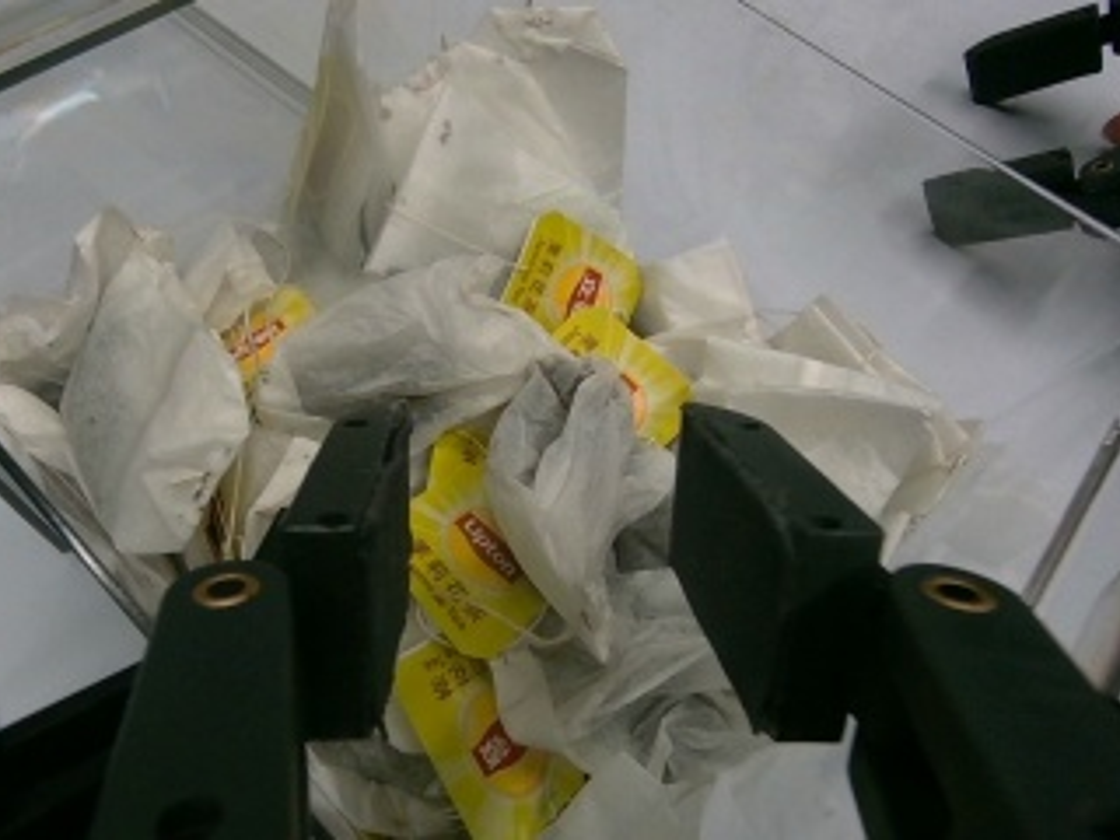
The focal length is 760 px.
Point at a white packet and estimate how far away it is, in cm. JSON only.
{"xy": [152, 397], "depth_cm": 13.3}
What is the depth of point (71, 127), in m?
0.246
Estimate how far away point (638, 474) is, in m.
0.136
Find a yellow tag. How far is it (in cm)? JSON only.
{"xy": [575, 271], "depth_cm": 16.5}
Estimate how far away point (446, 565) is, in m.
0.123
